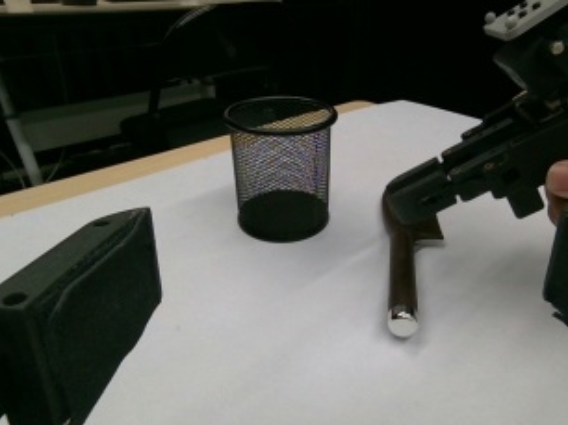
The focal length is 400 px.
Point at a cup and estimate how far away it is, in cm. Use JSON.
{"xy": [268, 199], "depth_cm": 32.0}
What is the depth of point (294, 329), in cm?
25.9
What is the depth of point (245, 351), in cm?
24.3
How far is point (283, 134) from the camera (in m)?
0.287
